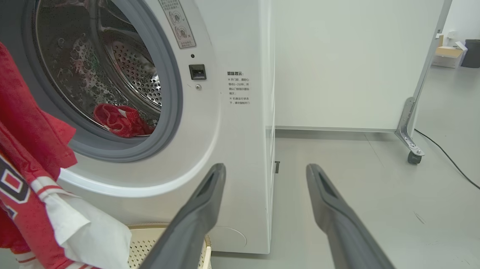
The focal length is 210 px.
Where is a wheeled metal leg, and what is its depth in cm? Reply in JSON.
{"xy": [415, 154], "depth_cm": 76.7}
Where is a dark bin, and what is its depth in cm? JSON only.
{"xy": [477, 46], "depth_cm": 211.5}
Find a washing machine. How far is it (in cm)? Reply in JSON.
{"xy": [171, 58], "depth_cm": 26.5}
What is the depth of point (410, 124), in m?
0.867
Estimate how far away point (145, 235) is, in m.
0.438
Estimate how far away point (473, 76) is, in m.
1.791
